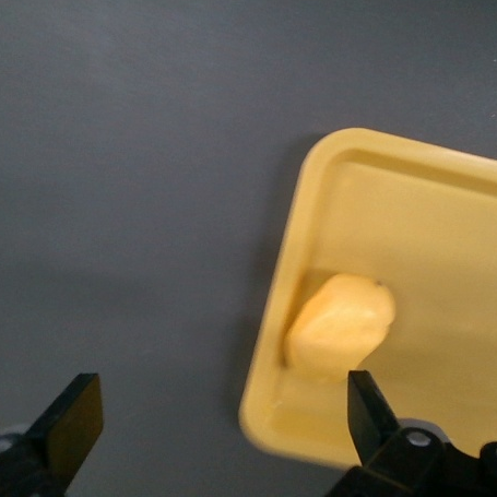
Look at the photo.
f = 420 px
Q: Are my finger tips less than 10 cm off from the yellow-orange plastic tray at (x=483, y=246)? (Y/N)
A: N
